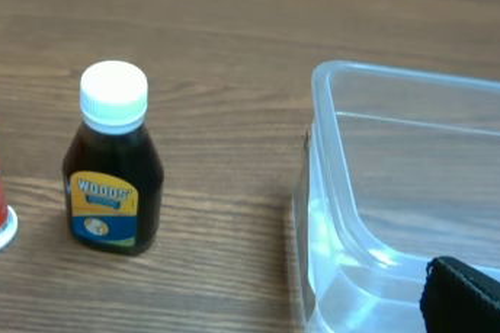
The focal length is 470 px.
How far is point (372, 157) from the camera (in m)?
0.283
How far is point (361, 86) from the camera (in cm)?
24.5
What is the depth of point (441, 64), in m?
0.473
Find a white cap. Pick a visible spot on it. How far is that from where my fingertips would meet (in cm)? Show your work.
Where the fingertips would meet: at (191, 274), depth ≈ 9.5 cm
White cap: at (115, 86), depth ≈ 20.5 cm
Forward = object depth - fingertip depth = 20.5 - 9.5 = 11.0 cm
Right of the fingertips ≈ -3.4 cm
Down from the fingertips ≈ -4.3 cm
Distance = √(forward² + right² + down²) = √(11.0² + (-3.4)² + (-4.3)²) = 12.3 cm
